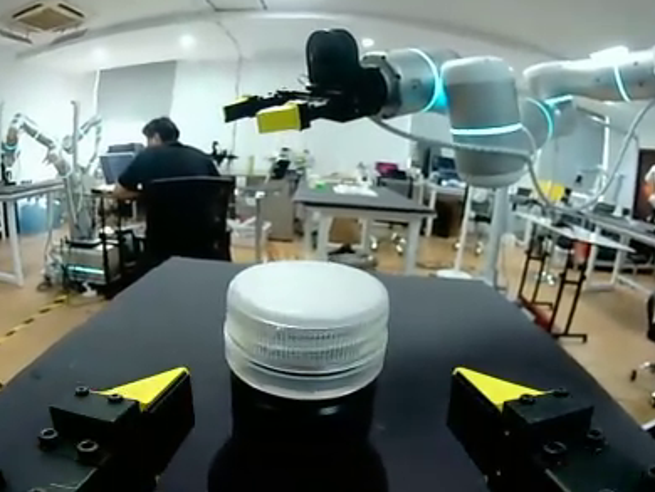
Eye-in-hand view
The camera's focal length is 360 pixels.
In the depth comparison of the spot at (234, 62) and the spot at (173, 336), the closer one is the spot at (173, 336).
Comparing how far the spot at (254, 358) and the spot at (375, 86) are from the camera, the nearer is the spot at (254, 358).
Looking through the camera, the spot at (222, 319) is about 493 millimeters away.
